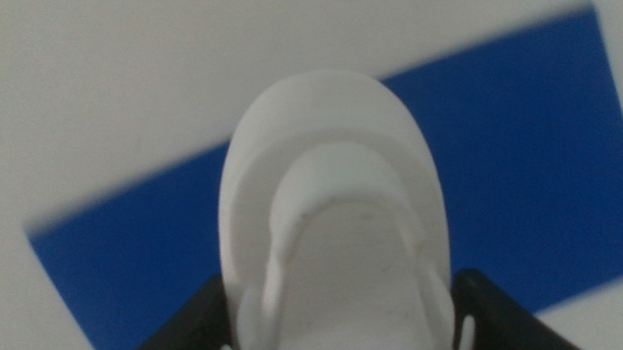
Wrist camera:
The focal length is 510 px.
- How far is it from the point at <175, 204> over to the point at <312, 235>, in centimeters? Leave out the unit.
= 10.5
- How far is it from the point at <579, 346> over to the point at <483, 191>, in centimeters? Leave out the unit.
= 7.0
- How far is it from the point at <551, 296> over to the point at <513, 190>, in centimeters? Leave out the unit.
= 4.3
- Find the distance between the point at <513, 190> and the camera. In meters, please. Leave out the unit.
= 0.176
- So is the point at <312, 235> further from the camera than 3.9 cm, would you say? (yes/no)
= Yes.
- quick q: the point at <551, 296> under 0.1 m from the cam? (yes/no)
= No.
